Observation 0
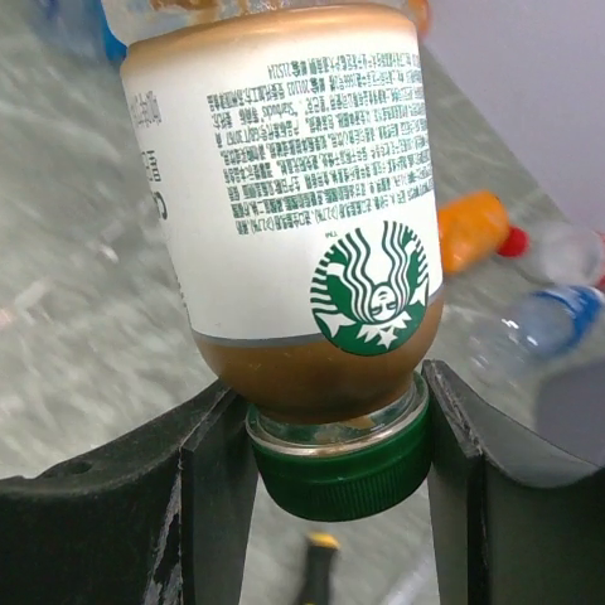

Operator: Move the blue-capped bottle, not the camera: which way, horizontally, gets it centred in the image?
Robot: Left
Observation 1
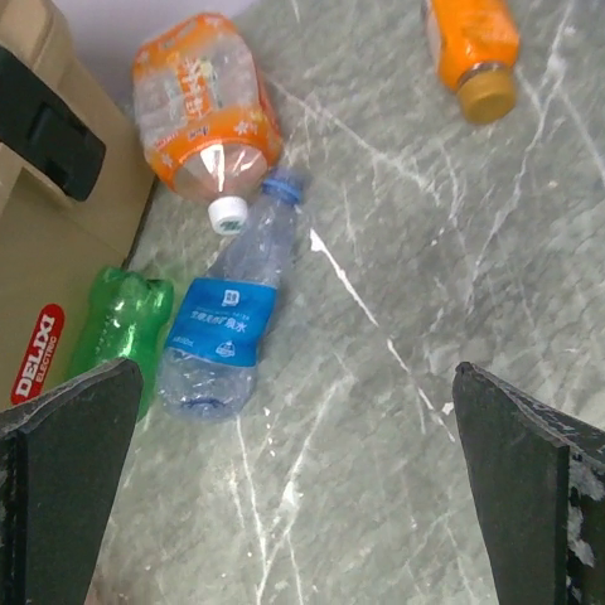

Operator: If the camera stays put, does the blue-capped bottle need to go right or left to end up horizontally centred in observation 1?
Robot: Right
